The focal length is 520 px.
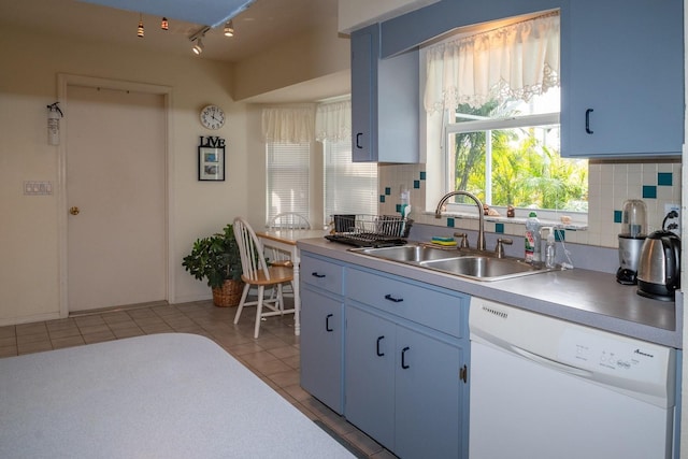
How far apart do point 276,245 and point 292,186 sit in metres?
1.16

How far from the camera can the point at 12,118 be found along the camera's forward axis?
429cm

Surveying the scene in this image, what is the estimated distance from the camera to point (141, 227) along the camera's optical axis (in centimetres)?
509

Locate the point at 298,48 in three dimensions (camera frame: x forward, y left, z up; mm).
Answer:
(4316, 377, 1491)

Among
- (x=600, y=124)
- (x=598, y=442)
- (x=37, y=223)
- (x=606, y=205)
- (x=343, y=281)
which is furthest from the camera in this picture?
(x=37, y=223)

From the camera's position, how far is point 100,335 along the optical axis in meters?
4.16

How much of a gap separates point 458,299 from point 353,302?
2.29 feet

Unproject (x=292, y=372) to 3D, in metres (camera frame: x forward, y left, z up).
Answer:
(3.35, 0.33, -0.92)

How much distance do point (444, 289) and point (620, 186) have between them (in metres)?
0.84

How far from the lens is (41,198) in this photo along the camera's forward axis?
4469 millimetres

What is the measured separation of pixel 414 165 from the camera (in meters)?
3.18

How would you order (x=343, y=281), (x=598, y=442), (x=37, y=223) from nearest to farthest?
(x=598, y=442) → (x=343, y=281) → (x=37, y=223)

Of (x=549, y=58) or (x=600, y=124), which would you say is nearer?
(x=600, y=124)

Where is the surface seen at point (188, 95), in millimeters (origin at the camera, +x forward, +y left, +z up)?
(5141, 1528, 1322)

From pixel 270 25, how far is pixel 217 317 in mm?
2515

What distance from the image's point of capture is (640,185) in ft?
6.64

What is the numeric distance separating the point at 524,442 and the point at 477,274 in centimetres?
87

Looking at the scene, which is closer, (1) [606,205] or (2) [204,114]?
(1) [606,205]

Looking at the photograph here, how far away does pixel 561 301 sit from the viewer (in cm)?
158

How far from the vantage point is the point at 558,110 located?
8.30 ft

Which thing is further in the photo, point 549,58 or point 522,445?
point 549,58

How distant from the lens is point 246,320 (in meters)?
4.58

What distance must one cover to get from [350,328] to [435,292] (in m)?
0.64
